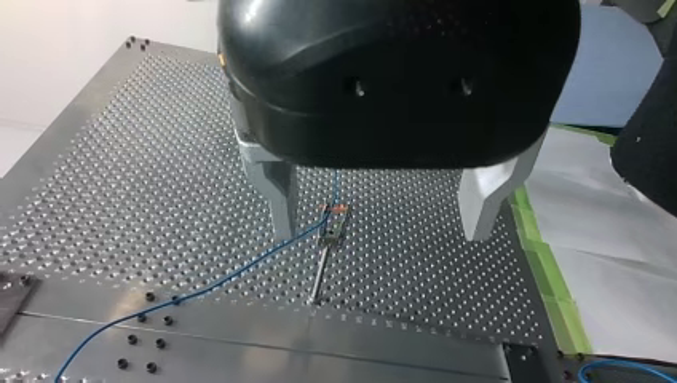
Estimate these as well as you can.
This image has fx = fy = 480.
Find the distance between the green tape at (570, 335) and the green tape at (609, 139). 67.8 centimetres
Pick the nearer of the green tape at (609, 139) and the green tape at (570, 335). The green tape at (570, 335)
